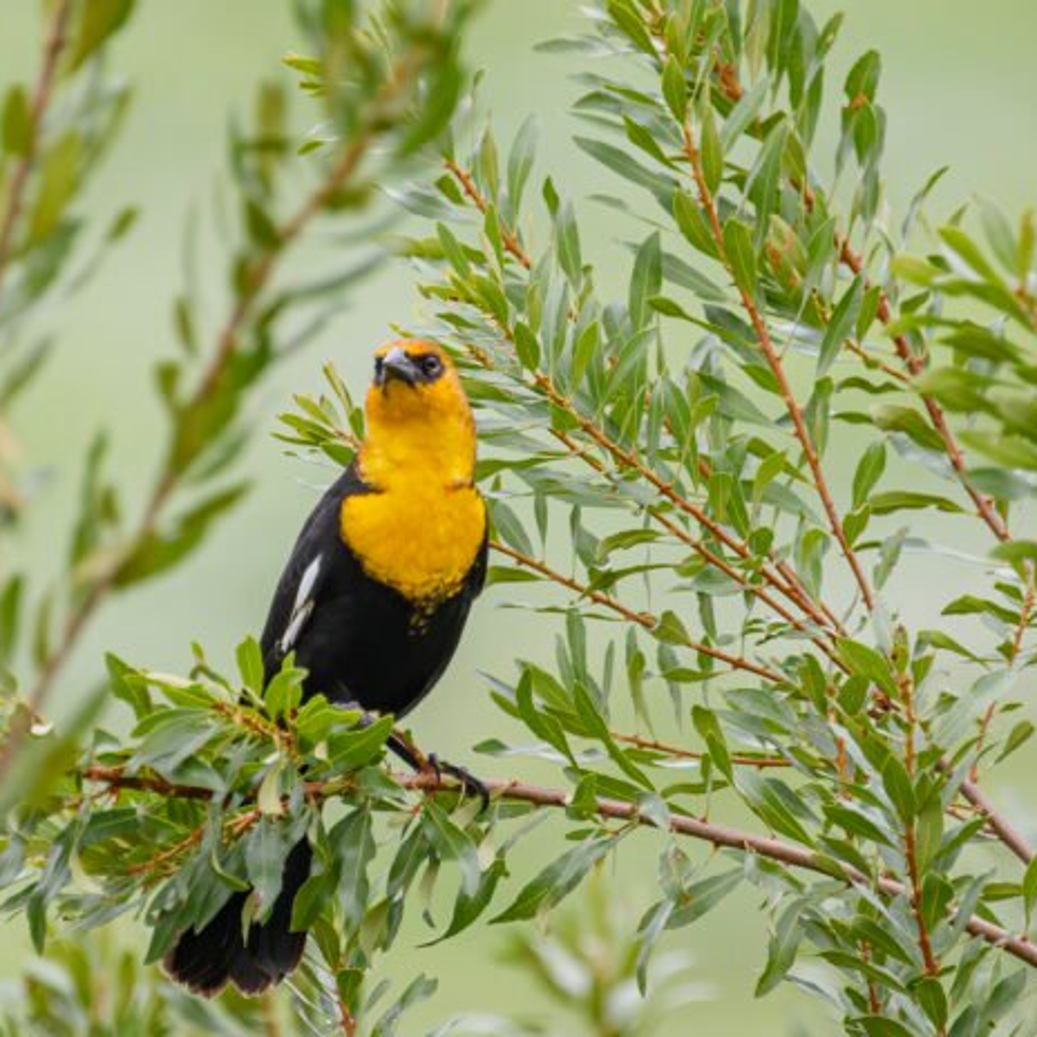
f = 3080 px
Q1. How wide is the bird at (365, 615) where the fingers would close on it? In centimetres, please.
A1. 6

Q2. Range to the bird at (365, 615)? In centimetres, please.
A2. 98

